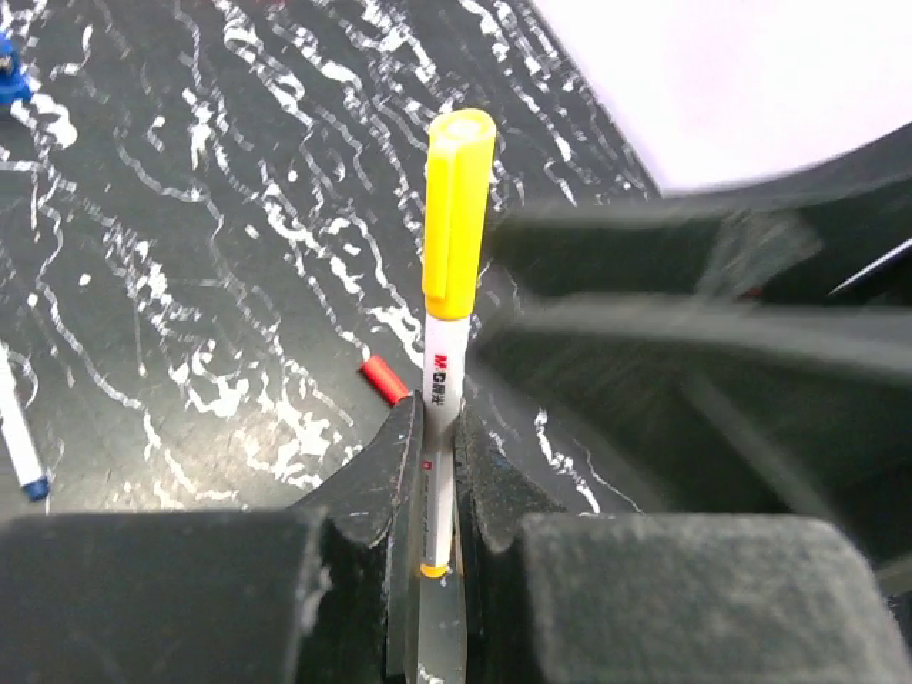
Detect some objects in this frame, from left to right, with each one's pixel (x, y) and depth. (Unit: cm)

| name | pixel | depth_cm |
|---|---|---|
| blue plastic object | [39, 489] | 25.7 |
| red marker | [375, 369] | 36.2 |

